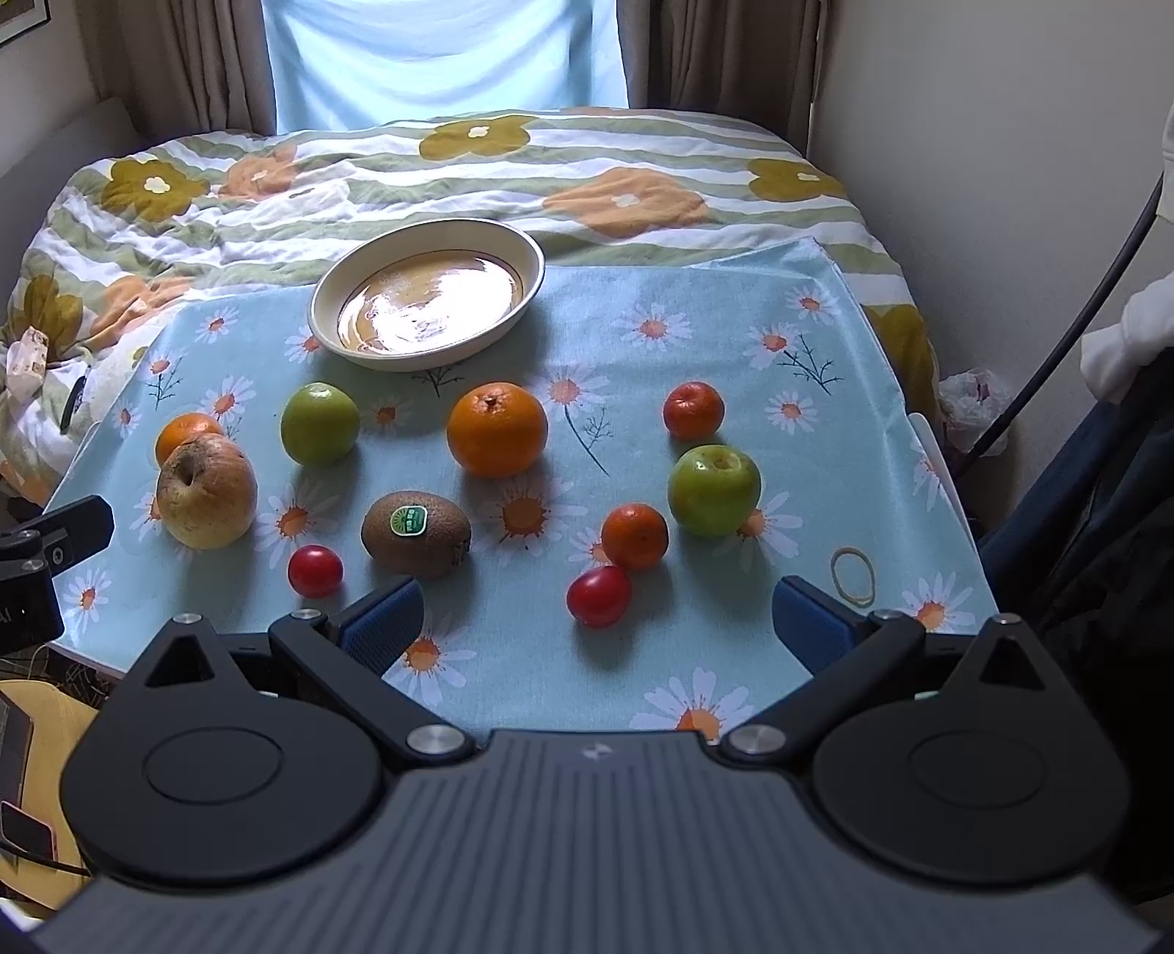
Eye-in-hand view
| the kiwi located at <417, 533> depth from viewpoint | 274 millimeters. |
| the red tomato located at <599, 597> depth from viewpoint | 269 millimeters. |
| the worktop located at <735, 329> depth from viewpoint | 426 millimeters. |
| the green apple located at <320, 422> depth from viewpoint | 313 millimeters. |
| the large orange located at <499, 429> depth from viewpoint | 308 millimeters. |
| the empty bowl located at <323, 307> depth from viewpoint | 410 millimeters. |
